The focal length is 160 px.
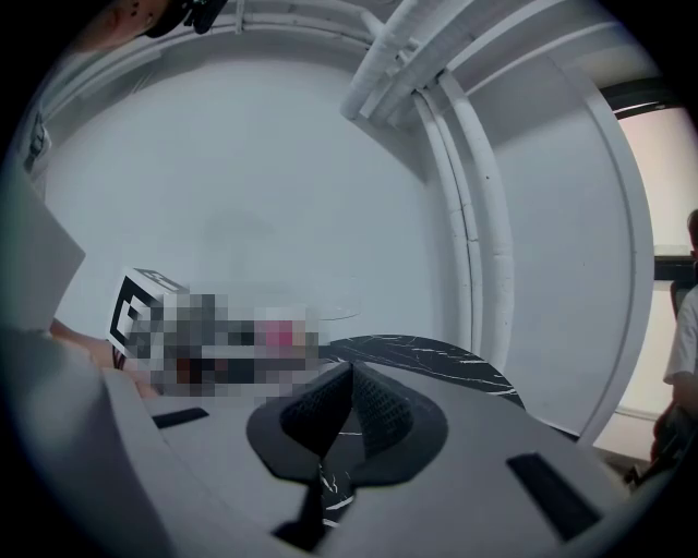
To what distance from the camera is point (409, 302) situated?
0.97 metres

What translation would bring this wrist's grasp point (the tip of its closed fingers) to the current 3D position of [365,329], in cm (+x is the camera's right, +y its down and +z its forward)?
(8.9, 21.3, 75.7)

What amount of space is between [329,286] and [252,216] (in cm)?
47.5

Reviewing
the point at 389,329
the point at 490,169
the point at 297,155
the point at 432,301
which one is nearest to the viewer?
the point at 490,169

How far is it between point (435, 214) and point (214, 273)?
130.3 centimetres

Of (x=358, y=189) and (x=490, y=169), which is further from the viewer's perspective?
(x=358, y=189)

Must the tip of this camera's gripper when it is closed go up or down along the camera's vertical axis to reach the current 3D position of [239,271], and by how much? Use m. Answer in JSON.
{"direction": "up", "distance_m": 0.088}

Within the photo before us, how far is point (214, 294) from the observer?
58.5 cm

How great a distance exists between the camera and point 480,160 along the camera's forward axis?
1.620 feet

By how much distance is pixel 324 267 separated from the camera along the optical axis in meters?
0.77

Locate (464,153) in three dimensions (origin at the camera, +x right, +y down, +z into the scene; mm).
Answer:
(539, -605, 578)

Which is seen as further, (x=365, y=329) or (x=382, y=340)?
(x=365, y=329)

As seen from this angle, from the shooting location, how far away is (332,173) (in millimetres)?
770

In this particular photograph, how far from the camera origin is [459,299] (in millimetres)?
749

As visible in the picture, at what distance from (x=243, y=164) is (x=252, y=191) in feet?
0.52

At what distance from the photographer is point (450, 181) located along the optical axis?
65.3 cm

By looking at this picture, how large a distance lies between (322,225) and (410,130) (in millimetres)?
1102

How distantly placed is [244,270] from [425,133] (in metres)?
1.43

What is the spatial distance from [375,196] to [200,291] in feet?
3.24

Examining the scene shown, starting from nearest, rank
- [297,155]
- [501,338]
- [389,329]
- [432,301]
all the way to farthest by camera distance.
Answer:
[501,338]
[297,155]
[389,329]
[432,301]

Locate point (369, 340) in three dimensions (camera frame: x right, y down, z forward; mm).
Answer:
(87, 282, 743)

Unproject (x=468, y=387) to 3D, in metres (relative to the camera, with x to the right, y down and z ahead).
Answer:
(0.304, 0.278, 0.329)

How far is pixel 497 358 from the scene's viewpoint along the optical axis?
569mm

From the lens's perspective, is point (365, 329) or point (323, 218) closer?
point (323, 218)

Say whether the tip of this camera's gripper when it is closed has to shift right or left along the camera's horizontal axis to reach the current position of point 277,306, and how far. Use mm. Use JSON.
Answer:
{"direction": "left", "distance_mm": 316}

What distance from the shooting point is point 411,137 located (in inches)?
38.90

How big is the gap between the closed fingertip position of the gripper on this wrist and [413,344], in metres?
0.62
